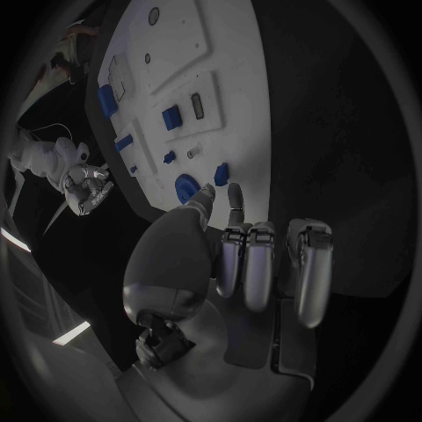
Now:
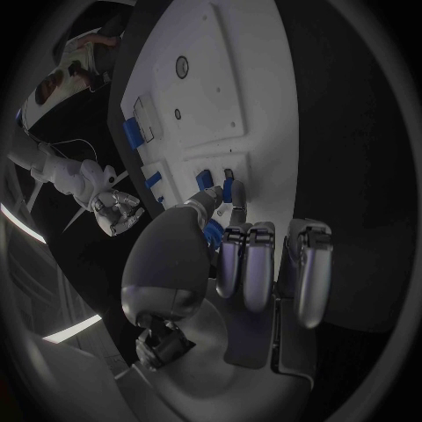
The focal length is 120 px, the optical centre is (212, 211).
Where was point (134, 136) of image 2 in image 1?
[107, 103]
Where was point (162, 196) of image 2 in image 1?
[134, 165]
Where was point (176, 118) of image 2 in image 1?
[146, 63]
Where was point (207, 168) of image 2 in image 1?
[175, 103]
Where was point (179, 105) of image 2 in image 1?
[150, 49]
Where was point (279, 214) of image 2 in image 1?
[254, 136]
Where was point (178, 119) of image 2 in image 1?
[148, 62]
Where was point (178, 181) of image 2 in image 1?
[149, 139]
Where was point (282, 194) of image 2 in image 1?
[254, 107]
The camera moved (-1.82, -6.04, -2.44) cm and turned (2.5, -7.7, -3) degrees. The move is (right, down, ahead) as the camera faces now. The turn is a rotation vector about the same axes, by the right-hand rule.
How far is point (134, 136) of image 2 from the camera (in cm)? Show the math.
Match in image 1: (107, 103)
Lens distortion: too large to triangulate
Depth ≈ 22.4 cm
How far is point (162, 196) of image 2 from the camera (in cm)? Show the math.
Match in image 1: (134, 165)
Lens distortion: too large to triangulate
Depth ≈ 32.4 cm
